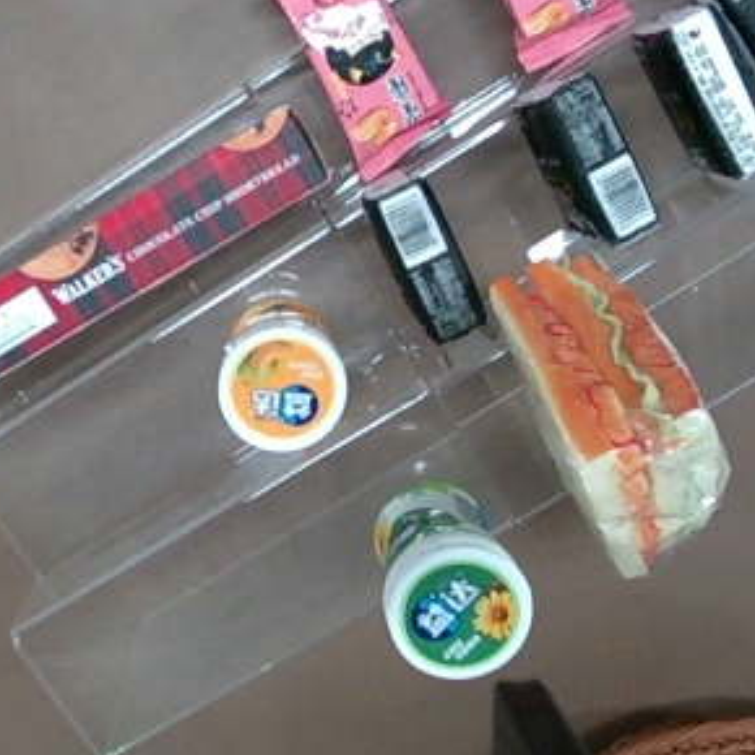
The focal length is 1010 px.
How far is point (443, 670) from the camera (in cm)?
38.2
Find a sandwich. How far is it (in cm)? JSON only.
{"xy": [628, 425], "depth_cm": 34.9}
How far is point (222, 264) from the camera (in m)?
0.58
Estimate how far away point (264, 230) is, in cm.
57.3
